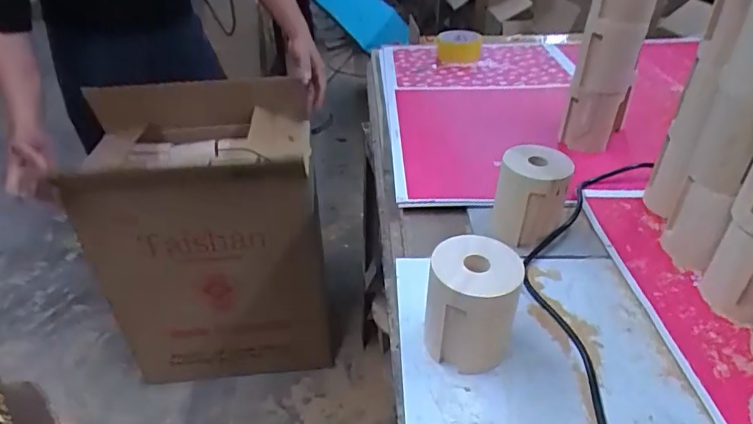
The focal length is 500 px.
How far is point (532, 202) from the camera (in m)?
0.573
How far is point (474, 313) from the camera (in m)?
0.422
